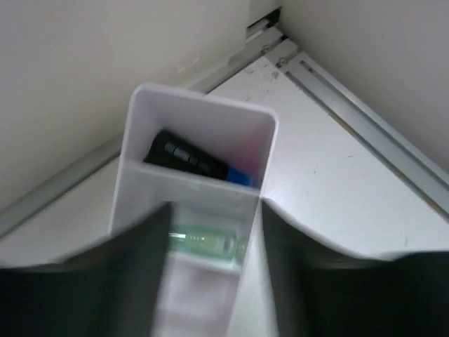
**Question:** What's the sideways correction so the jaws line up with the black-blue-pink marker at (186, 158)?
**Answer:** Left 0.028 m.

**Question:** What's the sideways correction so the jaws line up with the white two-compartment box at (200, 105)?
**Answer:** Left 0.011 m.

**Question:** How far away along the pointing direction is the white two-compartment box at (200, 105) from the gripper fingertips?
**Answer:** About 0.070 m.

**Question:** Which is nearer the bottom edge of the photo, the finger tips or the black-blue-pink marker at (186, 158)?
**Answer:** The finger tips.

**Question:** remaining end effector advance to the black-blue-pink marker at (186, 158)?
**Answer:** About 0.077 m.

